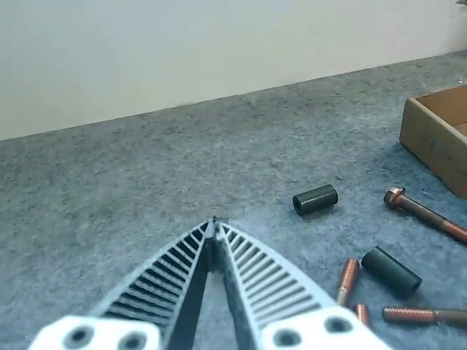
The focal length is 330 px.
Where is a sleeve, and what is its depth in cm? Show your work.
Location: (315, 199)
Edges: (294, 207), (336, 192)
Span in the image = sqrt((336 - 294)^2 + (207 - 192)^2) = 45 px
Actual span: about 3.7 cm
Distance from the camera = focal length * actual span / span in the image = 330 * 3.7 / 45 = 27.1 cm
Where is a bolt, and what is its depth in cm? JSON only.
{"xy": [427, 213], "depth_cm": 25.7}
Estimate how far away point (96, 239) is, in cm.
28.4
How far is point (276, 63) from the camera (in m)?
0.460
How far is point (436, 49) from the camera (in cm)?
49.8
